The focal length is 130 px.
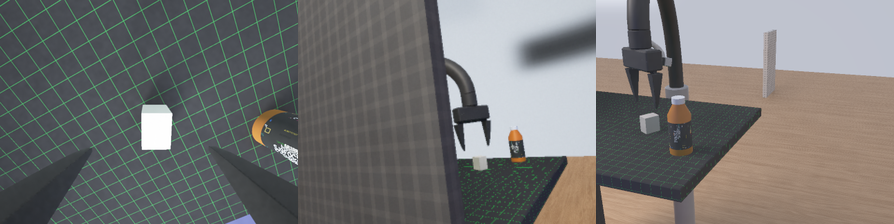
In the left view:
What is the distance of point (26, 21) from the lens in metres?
0.147

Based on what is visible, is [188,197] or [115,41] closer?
[115,41]

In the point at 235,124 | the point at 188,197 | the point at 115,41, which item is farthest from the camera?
the point at 188,197

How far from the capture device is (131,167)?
0.197 metres

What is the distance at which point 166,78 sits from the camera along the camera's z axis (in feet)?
0.538

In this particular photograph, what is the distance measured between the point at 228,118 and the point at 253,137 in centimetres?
5.3

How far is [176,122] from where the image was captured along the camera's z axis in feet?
0.587

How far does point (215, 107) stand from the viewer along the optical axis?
17.4cm

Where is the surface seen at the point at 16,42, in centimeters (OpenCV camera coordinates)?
(-15.2, -8.0, 15.2)

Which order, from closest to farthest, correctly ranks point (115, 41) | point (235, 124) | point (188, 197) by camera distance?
point (115, 41) < point (235, 124) < point (188, 197)

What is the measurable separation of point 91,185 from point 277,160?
11.66 inches

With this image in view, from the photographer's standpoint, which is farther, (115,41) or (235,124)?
(235,124)

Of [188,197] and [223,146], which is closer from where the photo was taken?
[223,146]

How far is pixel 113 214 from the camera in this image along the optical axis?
22.0 cm

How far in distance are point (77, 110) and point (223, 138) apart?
20.9cm

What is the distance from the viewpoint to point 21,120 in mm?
176

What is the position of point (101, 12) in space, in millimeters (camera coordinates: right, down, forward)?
(-52, -111, 145)

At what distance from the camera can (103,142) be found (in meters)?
0.186

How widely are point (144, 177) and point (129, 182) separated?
0.025 metres

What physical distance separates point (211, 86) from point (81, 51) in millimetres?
167

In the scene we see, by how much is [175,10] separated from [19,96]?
218mm

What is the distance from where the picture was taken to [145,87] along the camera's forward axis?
16.7 centimetres

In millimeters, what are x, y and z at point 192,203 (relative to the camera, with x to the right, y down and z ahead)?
(75, 158, 217)
